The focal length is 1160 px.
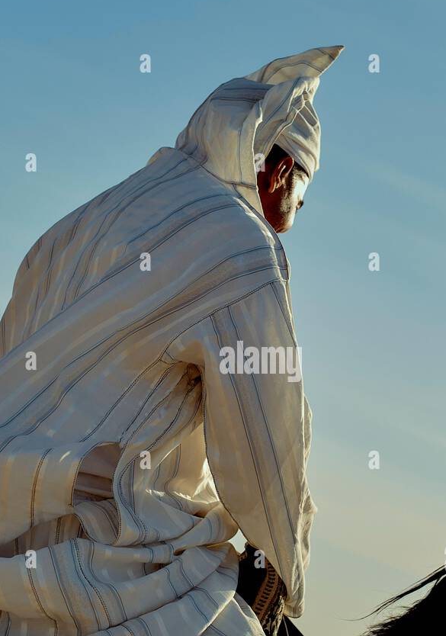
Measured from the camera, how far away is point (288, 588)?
341cm

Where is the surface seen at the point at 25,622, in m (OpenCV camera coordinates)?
(-0.54, 0.83, 3.14)

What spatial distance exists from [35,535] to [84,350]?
0.55 meters

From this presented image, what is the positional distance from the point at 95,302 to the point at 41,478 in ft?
1.79

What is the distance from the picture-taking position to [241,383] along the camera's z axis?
3.33 m

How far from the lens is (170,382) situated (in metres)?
3.46

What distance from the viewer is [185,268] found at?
345cm

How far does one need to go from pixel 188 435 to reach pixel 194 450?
6cm

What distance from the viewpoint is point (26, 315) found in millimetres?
3790

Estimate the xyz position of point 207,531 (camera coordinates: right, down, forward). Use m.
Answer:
(-0.05, 0.62, 3.36)

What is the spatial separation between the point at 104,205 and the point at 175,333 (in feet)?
1.84

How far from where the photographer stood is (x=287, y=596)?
11.4ft

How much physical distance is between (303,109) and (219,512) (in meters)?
1.48

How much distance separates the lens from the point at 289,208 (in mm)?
4093

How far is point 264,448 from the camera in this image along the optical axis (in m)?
3.34

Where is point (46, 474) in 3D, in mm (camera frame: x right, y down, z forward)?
(-486, 431, 3183)

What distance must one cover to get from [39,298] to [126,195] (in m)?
0.43

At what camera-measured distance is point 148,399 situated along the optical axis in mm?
3407
